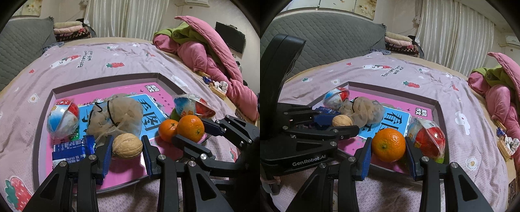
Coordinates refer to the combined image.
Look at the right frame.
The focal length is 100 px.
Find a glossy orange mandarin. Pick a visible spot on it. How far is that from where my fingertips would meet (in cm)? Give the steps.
Where the fingertips would meet: pixel (389, 141), depth ≈ 12.9 cm
Glossy orange mandarin: pixel (388, 145), depth ≈ 9.6 cm
Ahead = object depth − fingertip depth = 9.6 − 12.9 = -3.3 cm
Right of the fingertips ≈ -0.2 cm
Down from the fingertips ≈ -0.6 cm
Distance = √(ahead² + right² + down²) = √((-3.3)² + (-0.2)² + (-0.6)²) = 3.4 cm
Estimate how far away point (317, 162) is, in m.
0.063
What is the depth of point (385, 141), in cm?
9.9
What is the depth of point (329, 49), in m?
0.640
